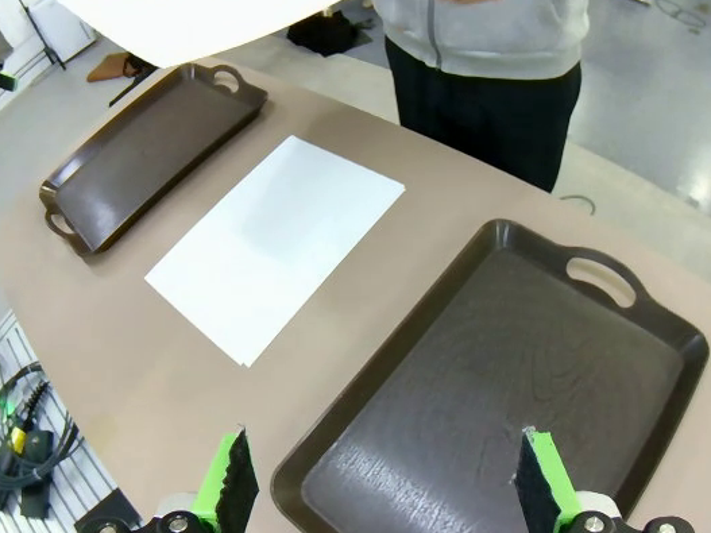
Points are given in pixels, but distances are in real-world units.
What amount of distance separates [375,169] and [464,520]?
44.8cm

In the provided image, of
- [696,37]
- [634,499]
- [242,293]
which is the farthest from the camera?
[696,37]

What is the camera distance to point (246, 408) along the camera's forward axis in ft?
1.629

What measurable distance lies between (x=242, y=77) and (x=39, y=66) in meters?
3.412

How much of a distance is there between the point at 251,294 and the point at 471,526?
35.7 centimetres

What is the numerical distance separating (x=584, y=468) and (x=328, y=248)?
14.91 inches

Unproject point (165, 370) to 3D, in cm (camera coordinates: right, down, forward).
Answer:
(-22.7, 12.0, 54.0)

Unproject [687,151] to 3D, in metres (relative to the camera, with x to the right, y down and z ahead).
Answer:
(1.428, -0.523, 1.733)

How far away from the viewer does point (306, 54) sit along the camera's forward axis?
248.0cm

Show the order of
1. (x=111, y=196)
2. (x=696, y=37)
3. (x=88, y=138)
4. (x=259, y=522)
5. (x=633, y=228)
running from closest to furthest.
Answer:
(x=259, y=522)
(x=111, y=196)
(x=88, y=138)
(x=633, y=228)
(x=696, y=37)

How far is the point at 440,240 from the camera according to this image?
22.34 inches

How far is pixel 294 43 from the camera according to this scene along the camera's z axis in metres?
2.546

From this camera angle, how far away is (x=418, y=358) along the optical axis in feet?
1.592

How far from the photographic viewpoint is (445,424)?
0.443 m

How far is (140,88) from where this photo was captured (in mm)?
925

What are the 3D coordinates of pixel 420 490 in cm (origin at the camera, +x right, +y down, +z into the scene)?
(5.8, 20.6, 41.3)

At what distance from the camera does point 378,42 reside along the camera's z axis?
2.430 meters

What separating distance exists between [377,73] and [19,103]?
274.5 cm

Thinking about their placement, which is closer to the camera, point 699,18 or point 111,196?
point 111,196

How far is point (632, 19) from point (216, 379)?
119.81 inches

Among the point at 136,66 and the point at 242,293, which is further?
the point at 136,66

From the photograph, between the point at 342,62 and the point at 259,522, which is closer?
the point at 259,522

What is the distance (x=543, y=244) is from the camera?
1.681 feet
